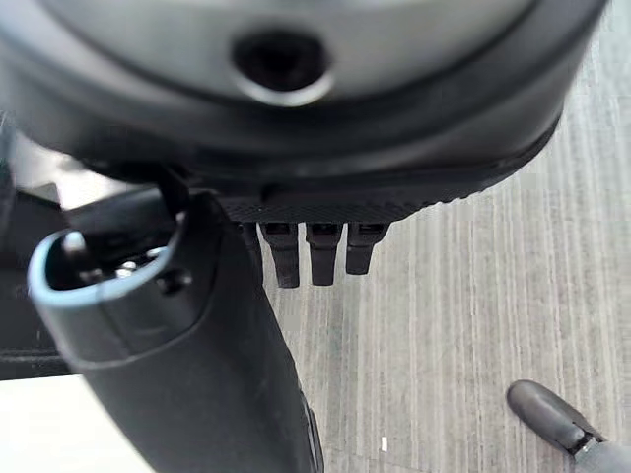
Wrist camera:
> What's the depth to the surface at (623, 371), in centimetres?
43.3
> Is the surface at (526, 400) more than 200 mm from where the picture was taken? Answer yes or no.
Yes.
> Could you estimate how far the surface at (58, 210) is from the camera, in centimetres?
19.4
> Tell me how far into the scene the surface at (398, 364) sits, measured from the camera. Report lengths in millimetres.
612
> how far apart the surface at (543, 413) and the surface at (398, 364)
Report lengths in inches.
9.4
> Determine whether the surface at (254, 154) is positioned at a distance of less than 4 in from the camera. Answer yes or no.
Yes.
